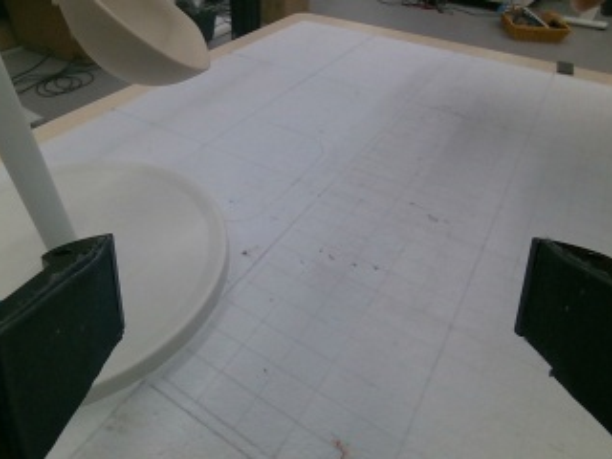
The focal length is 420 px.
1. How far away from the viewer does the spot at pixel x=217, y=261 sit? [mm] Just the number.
271
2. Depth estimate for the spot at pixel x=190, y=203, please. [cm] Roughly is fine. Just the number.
31
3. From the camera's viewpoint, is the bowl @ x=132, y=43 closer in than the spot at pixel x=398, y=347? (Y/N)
Y.
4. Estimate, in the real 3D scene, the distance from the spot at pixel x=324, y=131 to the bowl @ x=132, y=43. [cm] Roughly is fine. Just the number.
24
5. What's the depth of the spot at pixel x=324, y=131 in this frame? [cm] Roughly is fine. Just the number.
42
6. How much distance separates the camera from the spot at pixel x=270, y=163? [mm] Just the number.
376
